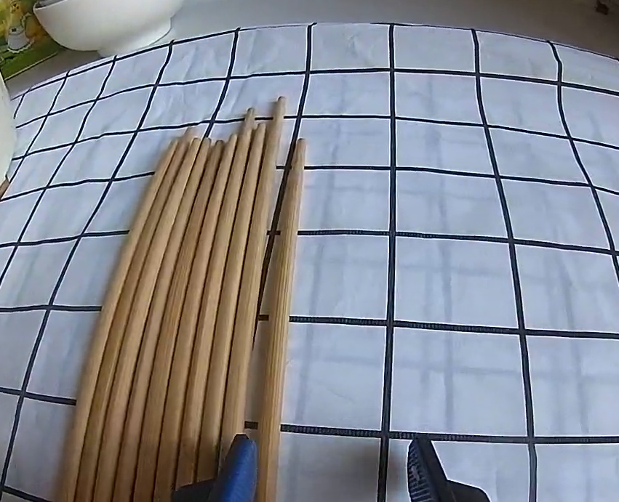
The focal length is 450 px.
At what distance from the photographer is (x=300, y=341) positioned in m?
0.150

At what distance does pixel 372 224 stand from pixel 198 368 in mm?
87

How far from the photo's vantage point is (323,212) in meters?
0.185

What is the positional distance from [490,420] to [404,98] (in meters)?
0.172

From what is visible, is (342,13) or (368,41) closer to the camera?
(368,41)

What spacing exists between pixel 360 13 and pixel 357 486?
1.103 feet

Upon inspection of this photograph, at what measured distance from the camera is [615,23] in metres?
0.326

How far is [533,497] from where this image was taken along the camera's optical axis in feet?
0.352

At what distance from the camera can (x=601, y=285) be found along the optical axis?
0.149 metres

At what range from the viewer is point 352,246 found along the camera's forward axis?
172mm

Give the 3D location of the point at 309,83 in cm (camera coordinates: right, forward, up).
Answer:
(-0.1, 24.3, 9.6)

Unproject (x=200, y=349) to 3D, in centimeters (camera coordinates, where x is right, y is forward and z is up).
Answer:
(-3.8, 14.7, -3.3)

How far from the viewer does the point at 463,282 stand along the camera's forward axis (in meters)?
0.157

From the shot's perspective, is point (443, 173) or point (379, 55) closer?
point (443, 173)

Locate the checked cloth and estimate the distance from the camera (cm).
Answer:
(546, 288), 15.2 cm

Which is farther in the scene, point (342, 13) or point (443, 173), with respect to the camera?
point (342, 13)

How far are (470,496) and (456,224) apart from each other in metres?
0.115

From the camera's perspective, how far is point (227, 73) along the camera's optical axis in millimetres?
257
